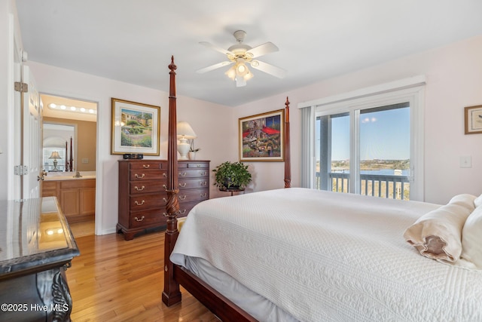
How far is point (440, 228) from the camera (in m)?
0.817
